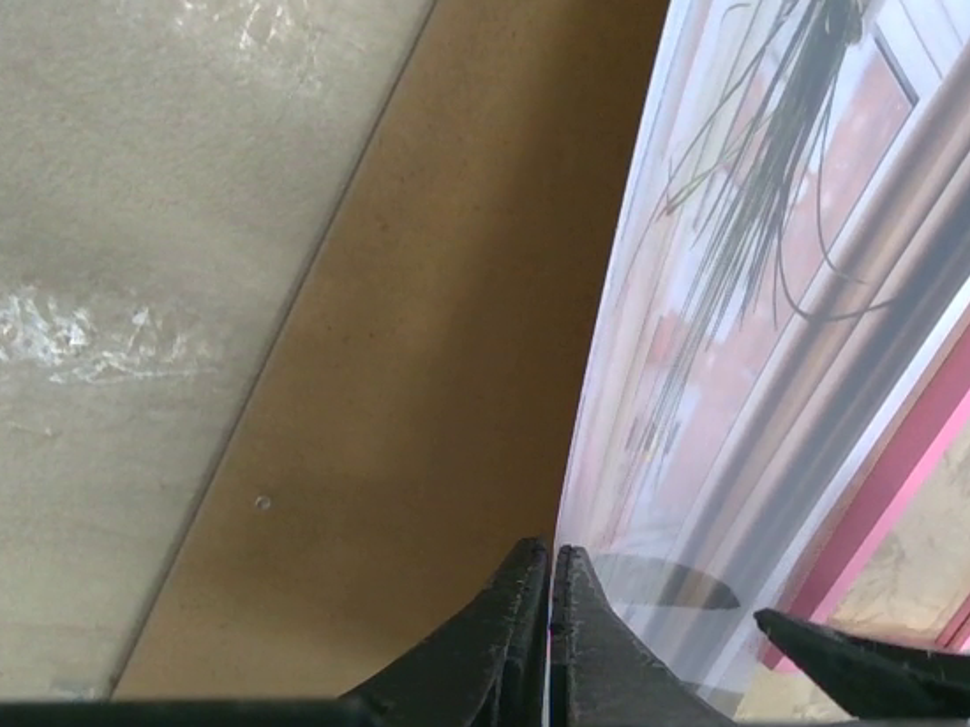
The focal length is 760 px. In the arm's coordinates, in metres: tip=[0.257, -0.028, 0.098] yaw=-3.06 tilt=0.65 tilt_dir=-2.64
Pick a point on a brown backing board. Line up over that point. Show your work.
Brown backing board: at (392, 466)
Spot straight below the gripper: (388, 379)
Gap right in the image ≈ -0.003 m
Gap up in the image ≈ -0.029 m
Image right, in the arm's axes = (cos(yaw), sin(yaw)) = (cos(-3.06), sin(-3.06)) = (-0.997, -0.082)
Image up, in the arm's axes = (-sin(yaw), cos(yaw)) = (0.082, -0.997)
Move = gap right · image right + gap up · image up = -0.003 · (-0.997, -0.082) + (-0.029) · (0.082, -0.997) = (0.001, 0.029) m
New position = tip + move = (0.257, -0.028) + (0.001, 0.029) = (0.258, 0.001) m
Distance to move = √(0.001² + 0.029²) = 0.029 m
Already lined up (within 0.02 m)? 0.029 ≥ 0.02, so no
